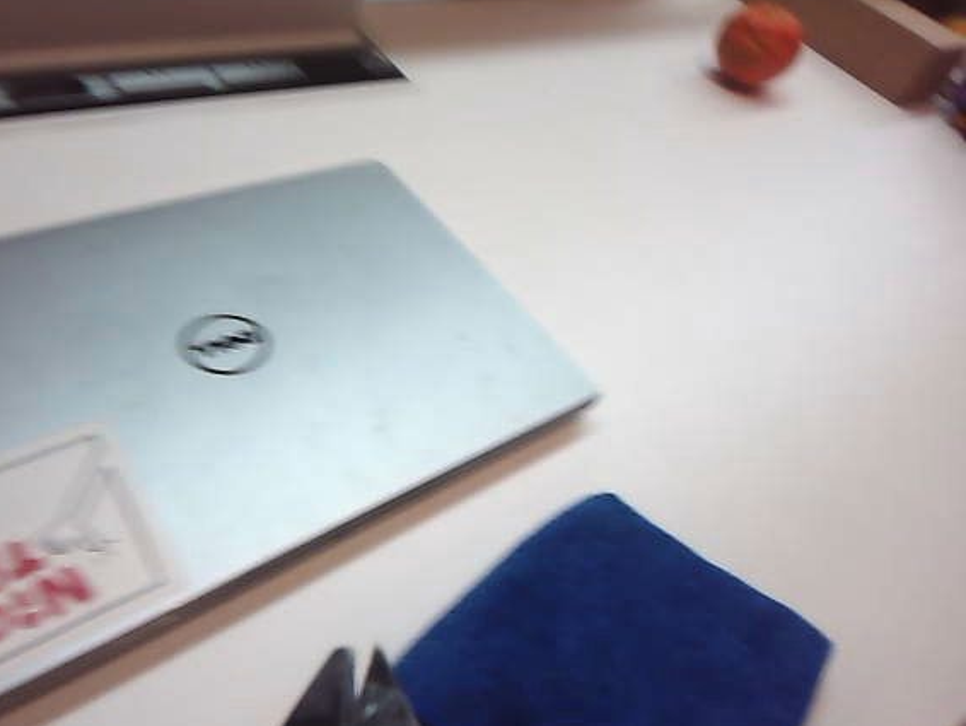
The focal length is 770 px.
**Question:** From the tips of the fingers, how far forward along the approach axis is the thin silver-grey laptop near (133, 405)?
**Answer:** 225 mm.

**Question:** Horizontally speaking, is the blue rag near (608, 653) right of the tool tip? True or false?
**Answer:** True.

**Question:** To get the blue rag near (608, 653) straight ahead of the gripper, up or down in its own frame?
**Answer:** Down.

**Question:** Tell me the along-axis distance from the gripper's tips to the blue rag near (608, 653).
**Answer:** 157 mm.

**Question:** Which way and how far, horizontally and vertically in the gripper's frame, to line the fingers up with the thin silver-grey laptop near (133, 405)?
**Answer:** 125 mm to the left; 100 mm down.

